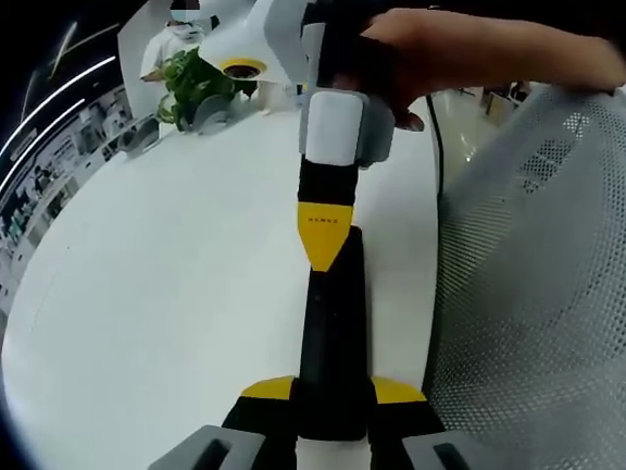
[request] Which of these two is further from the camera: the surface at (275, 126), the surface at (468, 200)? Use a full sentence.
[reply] Between the surface at (275, 126) and the surface at (468, 200), the more distant from the lens is the surface at (275, 126).
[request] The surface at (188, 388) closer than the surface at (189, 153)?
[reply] yes
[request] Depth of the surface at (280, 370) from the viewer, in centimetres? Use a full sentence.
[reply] The camera sees the surface at (280, 370) at a depth of 12.2 centimeters.
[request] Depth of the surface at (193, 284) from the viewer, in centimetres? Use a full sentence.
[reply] Along the camera's viewing axis, the surface at (193, 284) is 17.3 centimeters out.
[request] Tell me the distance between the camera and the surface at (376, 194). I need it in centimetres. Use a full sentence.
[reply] Along the camera's viewing axis, the surface at (376, 194) is 22.5 centimeters out.
